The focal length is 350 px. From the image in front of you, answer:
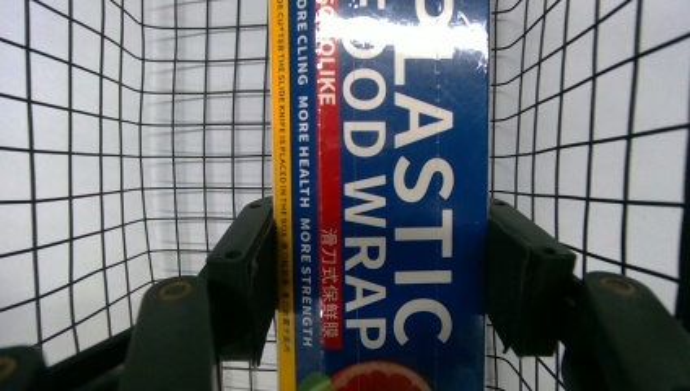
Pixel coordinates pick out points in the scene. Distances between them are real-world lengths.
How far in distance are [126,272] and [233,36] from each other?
108 mm

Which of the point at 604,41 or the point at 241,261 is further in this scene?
the point at 604,41

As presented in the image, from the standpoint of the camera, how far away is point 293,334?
7.8cm

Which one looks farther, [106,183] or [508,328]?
[106,183]

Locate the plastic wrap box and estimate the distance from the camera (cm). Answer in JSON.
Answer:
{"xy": [391, 163], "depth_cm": 7.3}

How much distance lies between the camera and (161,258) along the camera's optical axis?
0.502ft

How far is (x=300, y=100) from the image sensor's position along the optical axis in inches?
2.87

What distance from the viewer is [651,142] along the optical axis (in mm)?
124

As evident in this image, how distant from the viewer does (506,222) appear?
73 mm

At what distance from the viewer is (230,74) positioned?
5.60 inches

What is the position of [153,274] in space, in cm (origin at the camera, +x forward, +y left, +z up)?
(15.4, 8.3, -3.4)

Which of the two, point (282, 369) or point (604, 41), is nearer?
point (282, 369)

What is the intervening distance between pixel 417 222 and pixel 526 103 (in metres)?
0.085

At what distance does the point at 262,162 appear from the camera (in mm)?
144

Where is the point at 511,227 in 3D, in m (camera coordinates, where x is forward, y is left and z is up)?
(0.071, -0.034, -0.006)

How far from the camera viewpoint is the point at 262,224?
0.242 feet

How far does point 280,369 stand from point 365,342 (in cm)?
2.0

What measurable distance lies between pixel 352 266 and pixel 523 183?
8.8cm
